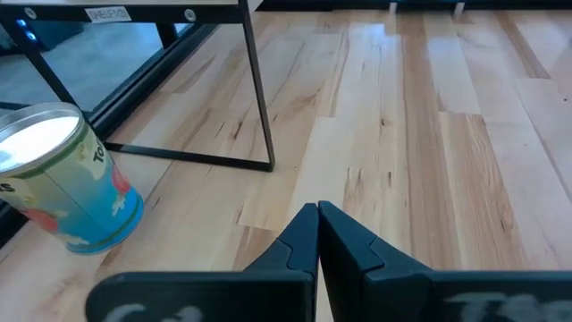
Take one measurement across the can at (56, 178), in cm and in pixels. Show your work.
True size ≈ 11.4 cm
Opposite edges: (11, 113), (106, 248)
Apparent size = √((106 - 11)² + (248 - 113)²) = 165 px
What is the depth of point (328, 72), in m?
0.39
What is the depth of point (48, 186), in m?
0.17
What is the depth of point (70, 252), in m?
0.23
